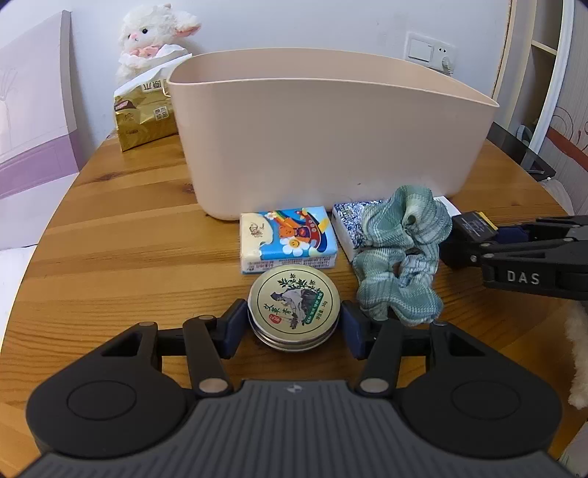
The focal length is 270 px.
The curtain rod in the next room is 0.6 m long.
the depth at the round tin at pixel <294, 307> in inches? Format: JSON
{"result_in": 5.6}

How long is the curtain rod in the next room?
0.6 m

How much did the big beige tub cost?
I can't tell the tub's price from the photo.

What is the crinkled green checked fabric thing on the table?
A scrunchie

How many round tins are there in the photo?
One

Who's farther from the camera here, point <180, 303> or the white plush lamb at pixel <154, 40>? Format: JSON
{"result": "white plush lamb at pixel <154, 40>"}

